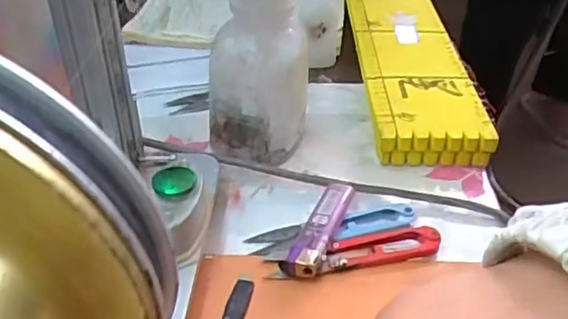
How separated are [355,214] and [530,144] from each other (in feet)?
4.865

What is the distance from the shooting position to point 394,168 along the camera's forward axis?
40.6 centimetres

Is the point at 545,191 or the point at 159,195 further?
the point at 545,191

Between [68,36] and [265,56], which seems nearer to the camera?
[68,36]

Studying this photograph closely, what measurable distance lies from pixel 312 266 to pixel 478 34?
1.435 m

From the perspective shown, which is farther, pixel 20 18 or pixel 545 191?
pixel 545 191

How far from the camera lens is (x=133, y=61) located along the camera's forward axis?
51.4 centimetres

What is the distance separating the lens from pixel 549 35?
123.6cm

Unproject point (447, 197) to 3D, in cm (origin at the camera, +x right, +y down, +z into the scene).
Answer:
(10.4, 2.4, 37.5)

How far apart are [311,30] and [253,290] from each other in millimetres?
259

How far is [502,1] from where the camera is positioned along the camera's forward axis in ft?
4.902

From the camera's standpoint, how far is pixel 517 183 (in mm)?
1737

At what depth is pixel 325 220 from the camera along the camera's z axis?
343mm

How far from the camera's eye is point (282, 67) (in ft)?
1.226

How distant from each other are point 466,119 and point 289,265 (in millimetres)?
181

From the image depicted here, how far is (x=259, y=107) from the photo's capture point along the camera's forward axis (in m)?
0.380

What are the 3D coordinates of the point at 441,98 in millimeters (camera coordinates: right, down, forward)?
(118, -46, 442)

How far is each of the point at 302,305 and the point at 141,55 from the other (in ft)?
1.005

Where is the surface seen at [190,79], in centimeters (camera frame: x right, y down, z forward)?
(-7.8, -6.7, 49.5)

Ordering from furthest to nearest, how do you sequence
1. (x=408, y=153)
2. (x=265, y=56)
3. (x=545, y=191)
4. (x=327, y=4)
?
(x=545, y=191) → (x=327, y=4) → (x=408, y=153) → (x=265, y=56)

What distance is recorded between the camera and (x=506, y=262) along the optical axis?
0.250m

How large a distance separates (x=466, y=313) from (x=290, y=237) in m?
0.147

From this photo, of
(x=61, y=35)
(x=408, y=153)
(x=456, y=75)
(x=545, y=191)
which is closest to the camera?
(x=61, y=35)
